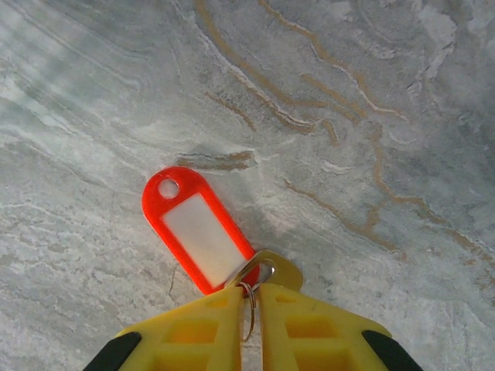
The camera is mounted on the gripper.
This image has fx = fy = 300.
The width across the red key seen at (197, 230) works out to 23 mm.
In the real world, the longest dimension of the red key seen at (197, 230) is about 41 mm.
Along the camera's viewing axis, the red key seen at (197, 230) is 97 mm out.
